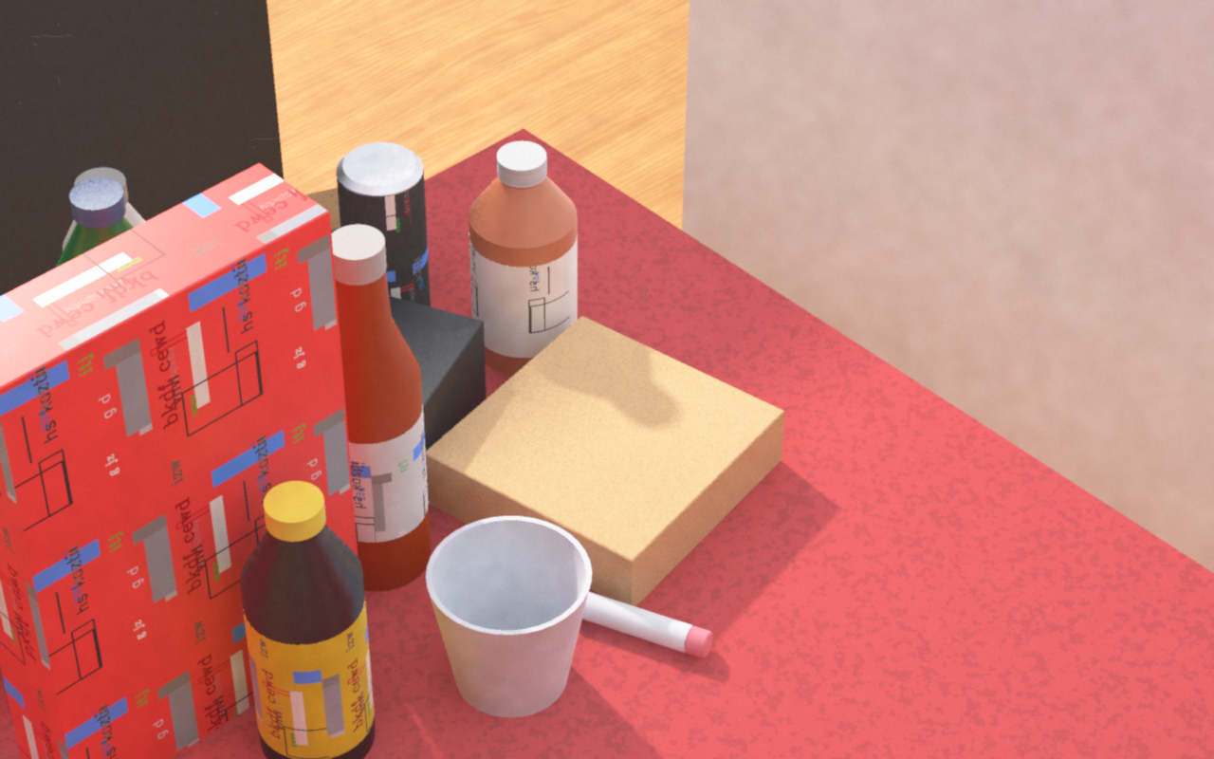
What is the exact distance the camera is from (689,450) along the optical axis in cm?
148.6

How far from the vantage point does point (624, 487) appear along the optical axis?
1461mm

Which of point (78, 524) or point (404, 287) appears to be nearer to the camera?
point (78, 524)

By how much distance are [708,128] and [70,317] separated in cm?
84.7

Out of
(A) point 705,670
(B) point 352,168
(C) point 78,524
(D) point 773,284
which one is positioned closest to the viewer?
(C) point 78,524

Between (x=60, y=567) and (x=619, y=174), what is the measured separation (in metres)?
1.66

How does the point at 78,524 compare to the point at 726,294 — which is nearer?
the point at 78,524

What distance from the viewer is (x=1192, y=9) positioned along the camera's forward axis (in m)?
1.52

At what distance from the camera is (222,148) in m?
2.06

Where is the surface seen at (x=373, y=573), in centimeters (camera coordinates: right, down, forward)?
(-13.3, 11.1, 144.4)

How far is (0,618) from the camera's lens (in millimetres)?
1273

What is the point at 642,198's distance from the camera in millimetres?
2790

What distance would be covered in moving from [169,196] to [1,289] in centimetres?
16.1

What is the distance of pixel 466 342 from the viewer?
1.51m

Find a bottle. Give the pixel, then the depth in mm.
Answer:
(380, 417), 1368 mm

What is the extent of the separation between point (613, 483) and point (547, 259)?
159 mm

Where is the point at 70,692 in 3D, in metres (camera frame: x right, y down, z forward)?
(-0.269, 0.157, 1.271)

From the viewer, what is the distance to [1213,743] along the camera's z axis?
54.03 inches
